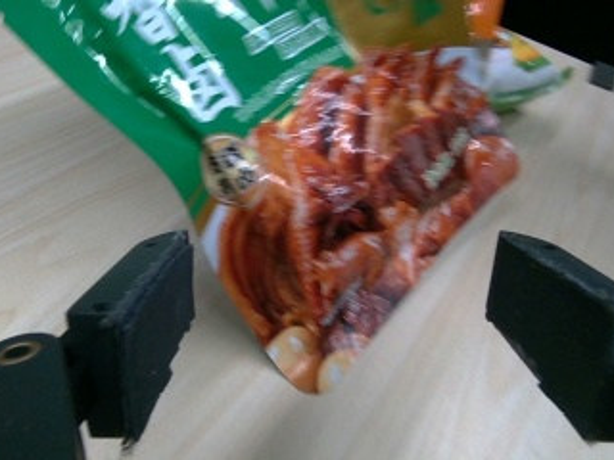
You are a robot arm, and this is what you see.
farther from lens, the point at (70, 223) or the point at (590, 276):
The point at (70, 223)
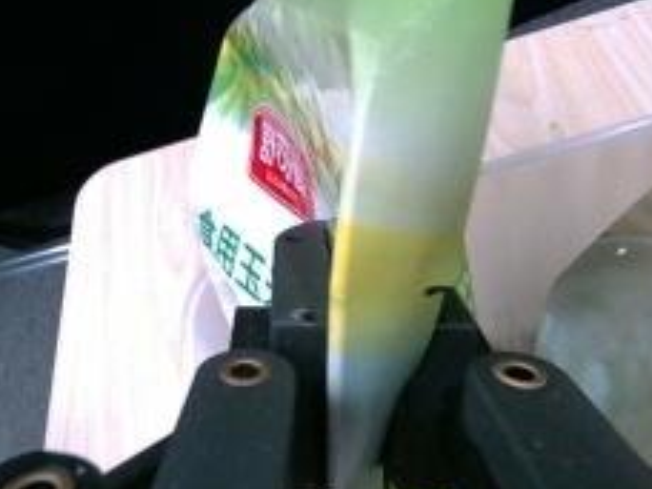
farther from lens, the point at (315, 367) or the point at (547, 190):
The point at (547, 190)
